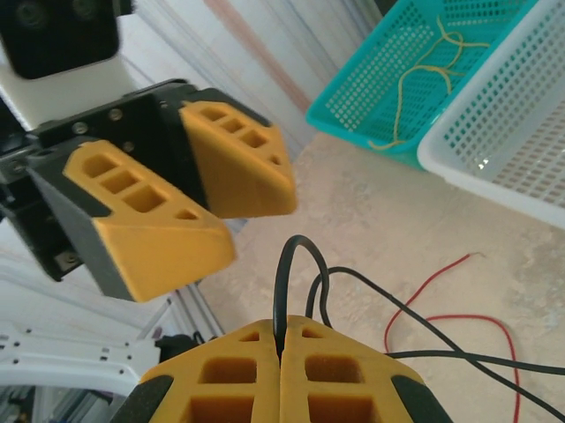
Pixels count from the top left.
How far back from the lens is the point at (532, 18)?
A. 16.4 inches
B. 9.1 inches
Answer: A. 16.4 inches
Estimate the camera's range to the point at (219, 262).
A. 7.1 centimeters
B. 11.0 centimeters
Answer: B. 11.0 centimeters
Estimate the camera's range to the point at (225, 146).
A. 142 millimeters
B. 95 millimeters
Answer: A. 142 millimeters
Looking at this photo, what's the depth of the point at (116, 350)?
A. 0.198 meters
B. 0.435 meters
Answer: B. 0.435 meters
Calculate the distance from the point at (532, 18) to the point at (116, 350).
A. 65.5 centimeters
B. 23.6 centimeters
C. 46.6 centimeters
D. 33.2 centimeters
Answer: A. 65.5 centimeters
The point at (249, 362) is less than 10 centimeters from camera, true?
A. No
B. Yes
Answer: B. Yes
